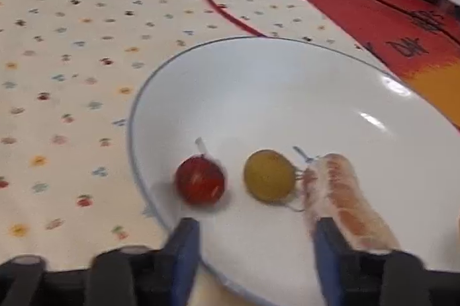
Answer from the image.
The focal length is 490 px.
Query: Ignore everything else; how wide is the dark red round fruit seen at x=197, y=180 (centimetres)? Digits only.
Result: 2.4
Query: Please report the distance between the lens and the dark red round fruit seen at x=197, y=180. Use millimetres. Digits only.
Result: 223
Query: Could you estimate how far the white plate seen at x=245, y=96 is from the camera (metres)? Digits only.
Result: 0.303
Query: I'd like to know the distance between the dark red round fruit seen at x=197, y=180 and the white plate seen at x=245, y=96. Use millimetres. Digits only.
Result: 92
